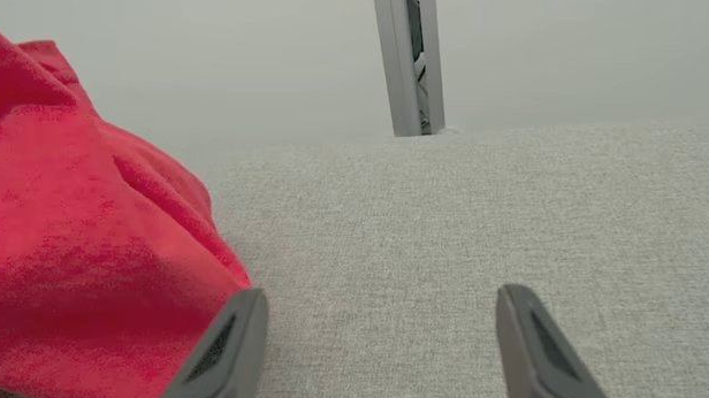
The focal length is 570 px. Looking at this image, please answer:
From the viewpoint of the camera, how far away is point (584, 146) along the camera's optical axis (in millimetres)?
359

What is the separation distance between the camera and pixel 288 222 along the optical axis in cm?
31.0

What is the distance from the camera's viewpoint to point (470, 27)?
646 millimetres

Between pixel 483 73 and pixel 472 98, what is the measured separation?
0.033 m

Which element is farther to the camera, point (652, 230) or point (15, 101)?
point (652, 230)

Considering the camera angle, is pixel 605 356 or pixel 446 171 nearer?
pixel 605 356

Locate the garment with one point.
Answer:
[29,244]

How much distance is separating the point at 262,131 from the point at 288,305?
52.0 centimetres

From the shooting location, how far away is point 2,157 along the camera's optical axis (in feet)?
0.499

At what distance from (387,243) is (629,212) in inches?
4.73

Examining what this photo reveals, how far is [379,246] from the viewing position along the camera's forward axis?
0.905ft

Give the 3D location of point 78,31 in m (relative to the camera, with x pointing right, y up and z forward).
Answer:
(-0.332, 0.200, 0.710)

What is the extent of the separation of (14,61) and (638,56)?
2.065ft

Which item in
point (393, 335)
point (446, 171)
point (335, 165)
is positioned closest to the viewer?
point (393, 335)

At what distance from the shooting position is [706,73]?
621 mm

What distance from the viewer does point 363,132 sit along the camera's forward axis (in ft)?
2.370

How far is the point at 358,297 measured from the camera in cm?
24.4

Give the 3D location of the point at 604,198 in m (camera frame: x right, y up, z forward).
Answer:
(0.129, 0.000, 0.290)
